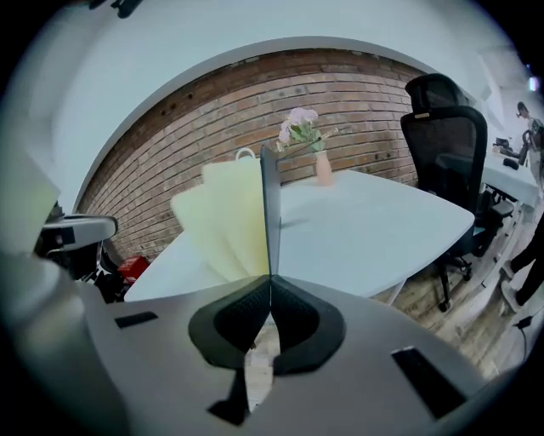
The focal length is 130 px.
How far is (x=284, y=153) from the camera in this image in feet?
1.99

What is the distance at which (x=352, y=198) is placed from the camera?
1.024 ft

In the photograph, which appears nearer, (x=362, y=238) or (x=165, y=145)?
(x=362, y=238)

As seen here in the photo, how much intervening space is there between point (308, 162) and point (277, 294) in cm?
65.1

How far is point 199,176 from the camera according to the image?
640mm

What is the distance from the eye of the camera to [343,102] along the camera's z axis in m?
0.49

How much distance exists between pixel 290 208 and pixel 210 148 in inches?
21.15

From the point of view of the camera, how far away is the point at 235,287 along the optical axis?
0.277 feet

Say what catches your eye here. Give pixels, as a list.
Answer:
- cover (270,204)

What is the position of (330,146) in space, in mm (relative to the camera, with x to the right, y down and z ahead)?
(299, -345, 590)

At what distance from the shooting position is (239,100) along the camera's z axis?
0.50 meters

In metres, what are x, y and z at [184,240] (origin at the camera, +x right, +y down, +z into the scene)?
(-0.295, 0.091, 0.372)

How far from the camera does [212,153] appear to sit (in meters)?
0.60

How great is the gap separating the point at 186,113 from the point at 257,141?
432 mm

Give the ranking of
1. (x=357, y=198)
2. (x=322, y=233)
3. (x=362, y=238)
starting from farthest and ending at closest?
(x=357, y=198), (x=322, y=233), (x=362, y=238)

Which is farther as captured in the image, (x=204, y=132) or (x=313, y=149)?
(x=204, y=132)

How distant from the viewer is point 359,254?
15.8cm

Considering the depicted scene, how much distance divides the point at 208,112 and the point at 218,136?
0.470ft
